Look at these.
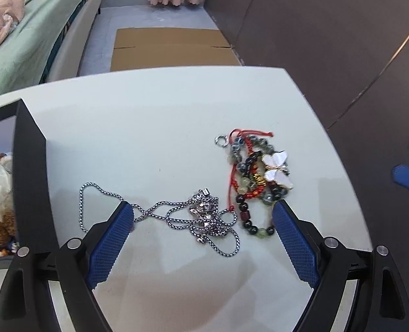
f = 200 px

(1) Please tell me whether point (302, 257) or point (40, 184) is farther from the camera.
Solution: point (40, 184)
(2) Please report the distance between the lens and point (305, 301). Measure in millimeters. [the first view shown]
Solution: 140 mm
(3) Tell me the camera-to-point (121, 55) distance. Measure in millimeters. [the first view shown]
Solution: 846 mm
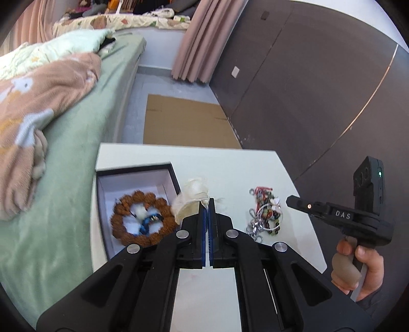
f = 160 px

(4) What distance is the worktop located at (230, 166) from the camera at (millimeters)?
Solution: 335 mm
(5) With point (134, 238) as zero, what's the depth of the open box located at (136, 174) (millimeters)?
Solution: 36 mm
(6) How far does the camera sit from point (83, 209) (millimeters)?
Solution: 182 mm
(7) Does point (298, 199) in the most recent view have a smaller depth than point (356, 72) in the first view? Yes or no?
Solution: yes
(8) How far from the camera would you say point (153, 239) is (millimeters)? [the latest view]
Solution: 174 mm
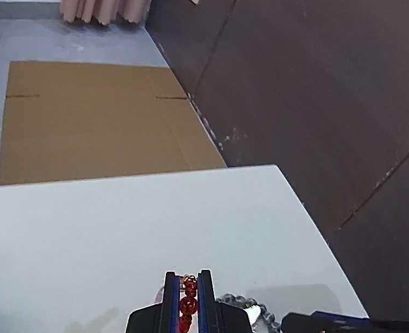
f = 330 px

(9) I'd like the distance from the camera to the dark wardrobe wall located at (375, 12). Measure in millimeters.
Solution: 610 mm
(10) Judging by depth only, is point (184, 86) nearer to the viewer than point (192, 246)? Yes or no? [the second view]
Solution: no
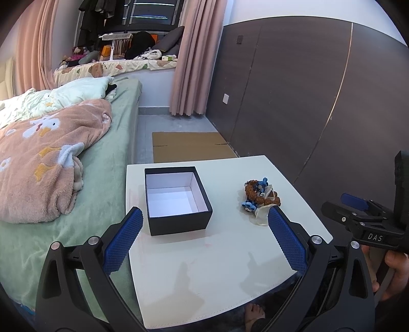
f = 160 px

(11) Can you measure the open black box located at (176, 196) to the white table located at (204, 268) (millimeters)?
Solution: 163 mm
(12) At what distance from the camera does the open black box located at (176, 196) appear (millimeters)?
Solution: 330 mm
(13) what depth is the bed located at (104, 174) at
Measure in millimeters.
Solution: 336 mm
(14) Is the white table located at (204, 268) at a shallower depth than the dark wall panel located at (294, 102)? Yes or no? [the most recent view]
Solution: yes
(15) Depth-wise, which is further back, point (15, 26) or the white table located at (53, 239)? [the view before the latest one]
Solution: point (15, 26)
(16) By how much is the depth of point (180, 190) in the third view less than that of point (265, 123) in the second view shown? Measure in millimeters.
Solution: 619 mm
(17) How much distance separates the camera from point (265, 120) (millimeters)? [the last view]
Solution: 987 mm
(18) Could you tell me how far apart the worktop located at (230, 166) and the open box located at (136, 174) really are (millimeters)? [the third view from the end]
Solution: 202 mm
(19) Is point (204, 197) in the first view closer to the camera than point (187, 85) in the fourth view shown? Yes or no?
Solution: yes
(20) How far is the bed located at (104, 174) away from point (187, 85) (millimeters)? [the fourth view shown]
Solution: 1473 mm
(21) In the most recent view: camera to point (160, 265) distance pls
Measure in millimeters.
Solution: 207 mm
